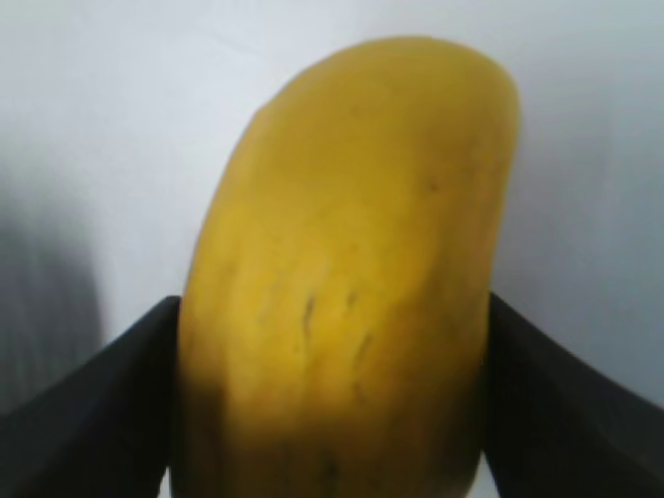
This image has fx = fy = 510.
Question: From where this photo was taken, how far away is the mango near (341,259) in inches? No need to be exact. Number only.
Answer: 3

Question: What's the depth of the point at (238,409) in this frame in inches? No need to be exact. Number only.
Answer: 3

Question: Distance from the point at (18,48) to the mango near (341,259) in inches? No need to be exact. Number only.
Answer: 4

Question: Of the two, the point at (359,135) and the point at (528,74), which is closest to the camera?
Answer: point at (359,135)

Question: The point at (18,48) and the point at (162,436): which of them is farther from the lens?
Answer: point at (18,48)

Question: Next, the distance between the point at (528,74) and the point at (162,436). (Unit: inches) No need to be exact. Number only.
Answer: 4

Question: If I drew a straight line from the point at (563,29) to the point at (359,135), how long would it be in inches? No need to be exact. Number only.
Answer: 3

